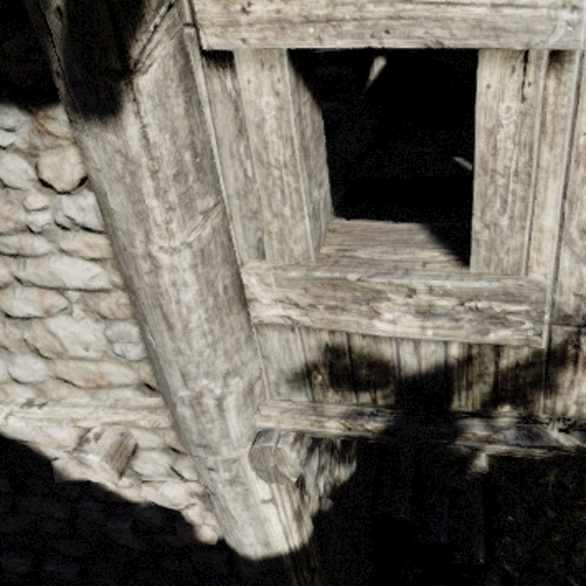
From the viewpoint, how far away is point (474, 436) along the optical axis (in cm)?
268

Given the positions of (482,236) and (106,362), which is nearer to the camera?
(482,236)

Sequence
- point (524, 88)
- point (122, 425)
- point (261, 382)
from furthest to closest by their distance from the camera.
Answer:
point (122, 425) > point (261, 382) > point (524, 88)

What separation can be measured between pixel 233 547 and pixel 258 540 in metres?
0.25

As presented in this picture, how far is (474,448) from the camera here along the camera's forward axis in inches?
106

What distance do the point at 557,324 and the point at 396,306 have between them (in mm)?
733

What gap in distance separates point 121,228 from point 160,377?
0.90 meters

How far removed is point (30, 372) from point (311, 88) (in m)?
2.31

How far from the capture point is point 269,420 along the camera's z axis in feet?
10.1

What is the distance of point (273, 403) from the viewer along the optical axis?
3100 mm

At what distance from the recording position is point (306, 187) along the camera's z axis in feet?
7.43

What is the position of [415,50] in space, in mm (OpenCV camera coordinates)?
(1487, -2966, 5954)

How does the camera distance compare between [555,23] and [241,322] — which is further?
[241,322]

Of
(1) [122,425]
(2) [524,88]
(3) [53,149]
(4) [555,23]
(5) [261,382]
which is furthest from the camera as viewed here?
(1) [122,425]

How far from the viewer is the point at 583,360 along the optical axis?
237 centimetres

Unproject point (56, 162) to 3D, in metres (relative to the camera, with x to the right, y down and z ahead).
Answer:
(-1.01, -0.58, 2.42)

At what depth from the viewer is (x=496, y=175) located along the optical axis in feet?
6.27

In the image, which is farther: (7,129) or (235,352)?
(235,352)

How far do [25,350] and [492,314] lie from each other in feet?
8.33

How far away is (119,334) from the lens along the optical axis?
117 inches

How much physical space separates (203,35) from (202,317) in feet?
4.14

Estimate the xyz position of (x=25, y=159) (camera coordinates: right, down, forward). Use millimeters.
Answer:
(-1156, -608, 2471)

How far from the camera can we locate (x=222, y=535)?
3.83 meters
